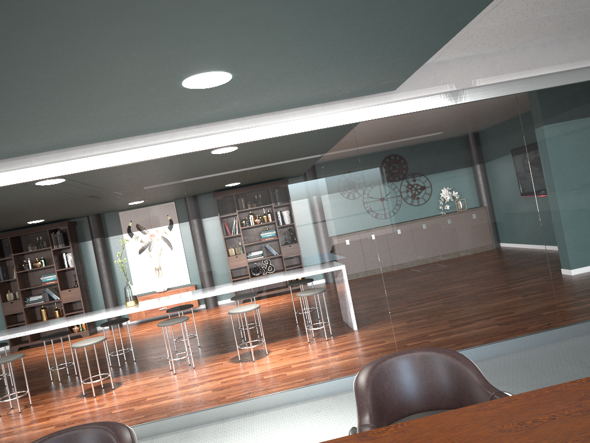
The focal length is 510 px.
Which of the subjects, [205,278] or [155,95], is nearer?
[155,95]

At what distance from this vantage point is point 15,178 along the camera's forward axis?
11.3 ft

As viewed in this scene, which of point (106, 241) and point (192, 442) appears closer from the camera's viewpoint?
point (192, 442)

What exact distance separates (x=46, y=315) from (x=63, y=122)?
7024 mm

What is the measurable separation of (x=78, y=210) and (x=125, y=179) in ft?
9.27

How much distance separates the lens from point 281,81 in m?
2.80

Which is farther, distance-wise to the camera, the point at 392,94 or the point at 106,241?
the point at 106,241

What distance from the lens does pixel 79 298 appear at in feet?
28.4

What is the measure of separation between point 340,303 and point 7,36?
2671mm

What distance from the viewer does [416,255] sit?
12.3 feet

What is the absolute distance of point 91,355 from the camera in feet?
22.7

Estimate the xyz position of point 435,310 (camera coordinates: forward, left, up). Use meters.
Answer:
(3.75, -1.03, -0.65)

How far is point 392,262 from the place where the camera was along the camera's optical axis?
3.72 m

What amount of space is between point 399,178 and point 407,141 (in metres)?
0.28

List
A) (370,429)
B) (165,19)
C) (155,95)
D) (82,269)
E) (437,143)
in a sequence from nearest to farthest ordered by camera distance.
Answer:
(370,429) → (165,19) → (155,95) → (437,143) → (82,269)

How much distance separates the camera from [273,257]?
3.64m

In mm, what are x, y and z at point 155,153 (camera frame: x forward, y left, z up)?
(3547, 966, 474)

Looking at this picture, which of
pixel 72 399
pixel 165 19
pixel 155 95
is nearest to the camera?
pixel 165 19

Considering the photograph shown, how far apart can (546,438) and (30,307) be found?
9.29 metres

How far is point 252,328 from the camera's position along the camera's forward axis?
3615mm

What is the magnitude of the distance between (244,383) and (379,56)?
2.35 meters

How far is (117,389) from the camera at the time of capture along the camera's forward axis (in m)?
4.91

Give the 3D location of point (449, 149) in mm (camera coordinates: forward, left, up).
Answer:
(3779, -1144, 535)
